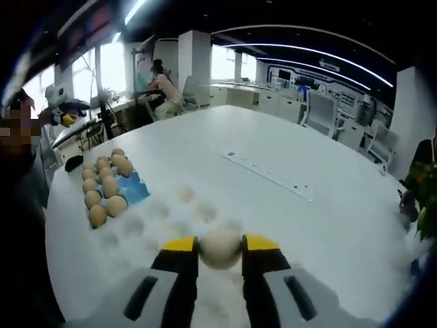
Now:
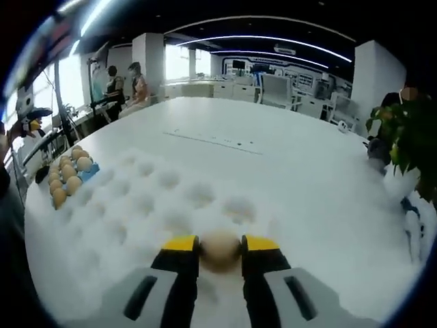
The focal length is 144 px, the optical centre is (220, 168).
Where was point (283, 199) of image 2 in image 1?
[323, 256]
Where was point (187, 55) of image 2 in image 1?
[233, 57]
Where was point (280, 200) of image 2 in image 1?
[320, 257]
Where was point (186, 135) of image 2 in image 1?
[240, 163]
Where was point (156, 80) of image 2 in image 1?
[201, 79]
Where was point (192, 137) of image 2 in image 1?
[247, 167]
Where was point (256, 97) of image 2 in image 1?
[301, 114]
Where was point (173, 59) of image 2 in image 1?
[219, 60]
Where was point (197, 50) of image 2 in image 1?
[243, 54]
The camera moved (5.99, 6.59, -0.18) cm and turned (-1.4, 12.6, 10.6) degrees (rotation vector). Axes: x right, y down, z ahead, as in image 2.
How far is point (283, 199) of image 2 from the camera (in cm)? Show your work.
Match in image 1: (323, 256)
Lens distortion: too large to triangulate
Depth: about 20.1 cm
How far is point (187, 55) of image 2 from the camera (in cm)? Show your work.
Match in image 1: (233, 57)
Lens distortion: too large to triangulate
Depth: about 461.0 cm
